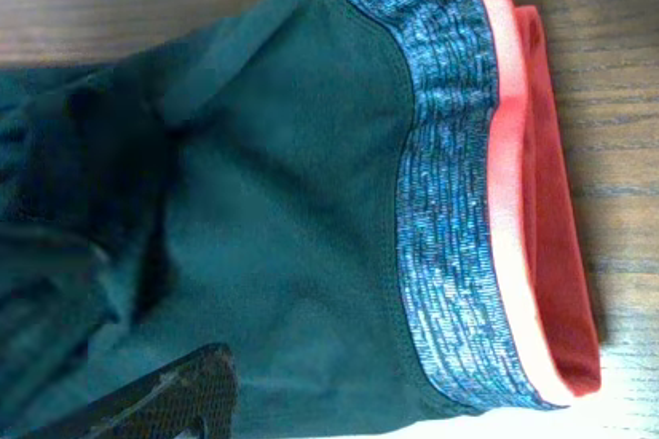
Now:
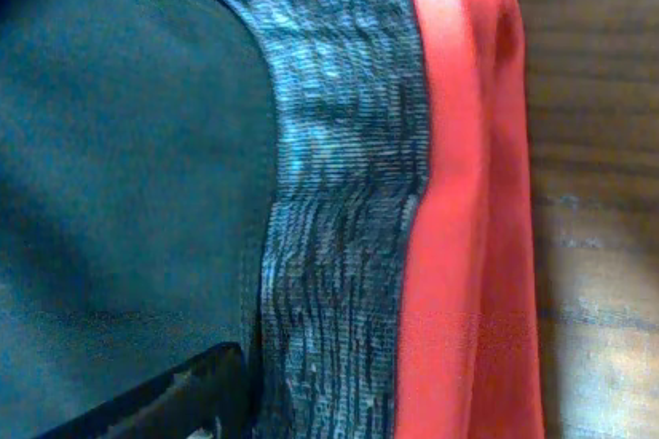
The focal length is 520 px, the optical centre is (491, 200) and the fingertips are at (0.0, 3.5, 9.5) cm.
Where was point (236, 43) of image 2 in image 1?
[393, 54]
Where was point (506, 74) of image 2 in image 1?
[537, 54]
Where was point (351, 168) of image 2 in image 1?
[455, 107]
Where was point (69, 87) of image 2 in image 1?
[303, 91]
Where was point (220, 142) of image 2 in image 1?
[383, 109]
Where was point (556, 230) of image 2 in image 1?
[574, 142]
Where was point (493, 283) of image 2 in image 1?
[542, 174]
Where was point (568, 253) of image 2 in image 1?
[584, 155]
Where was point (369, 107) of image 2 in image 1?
[465, 75]
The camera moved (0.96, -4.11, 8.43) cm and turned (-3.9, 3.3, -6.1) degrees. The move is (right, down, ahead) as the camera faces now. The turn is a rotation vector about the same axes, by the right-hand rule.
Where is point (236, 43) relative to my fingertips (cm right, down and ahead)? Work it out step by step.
Same point in image 1: (393, 54)
Lens distortion: small
With the camera's turn undone = (393, 54) rotated by (3.9, -3.3, 6.1) degrees = (378, 1)
Shift in x = 378 - 236 = 142 px
Pixels from centre = 378 - 491 = -113 px
Depth = (focal length * move right - pixels from centre * move ahead) / shift = (520 * 0.96 - (-113) * 8.43) / 142 = (499.2 - (-952.59)) / 142 = 1451.79 / 142 = 10.2 cm
Right of the camera = (x - centre x) * depth / focal length = (236 - 491) * 10.2 / 520 = -5.0 cm
Down from the camera = (y - centre y) * depth / focal length = (43 - 200) * 10.2 / 520 = -3.1 cm
Offset = (right, down, depth) - fingertips = (-5.0, -3.1, 10.2) - (0.0, 3.5, 9.5) = (-5.0, -6.6, 0.7) cm
Would closing now pinch that exact spot? no
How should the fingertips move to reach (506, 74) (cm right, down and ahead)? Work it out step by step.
Same point in image 1: (537, 54)
Lens distortion: small
With the camera's turn undone = (537, 54) rotated by (3.9, -3.3, 6.1) degrees = (525, 20)
Shift in y = 20 - 74 = -54 px
Pixels from centre = 20 - 200 = -180 px
Depth = (focal length * move down - pixels from centre * move ahead) / shift = (520 * (-4.11) - (-180) * 8.43) / (-54) = (-2137.2 - (-1517.4)) / (-54) = -619.8 / (-54) = 11.5 cm
Right of the camera = (x - centre x) * depth / focal length = (506 - 491) * 11.5 / 520 = 0.3 cm
Down from the camera = (y - centre y) * depth / focal length = (74 - 200) * 11.5 / 520 = -2.8 cm
Offset = (right, down, depth) - fingertips = (0.3, -2.8, 11.5) - (0.0, 3.5, 9.5) = (0.3, -6.3, 2.0) cm
Would closing now pinch that exact spot? no
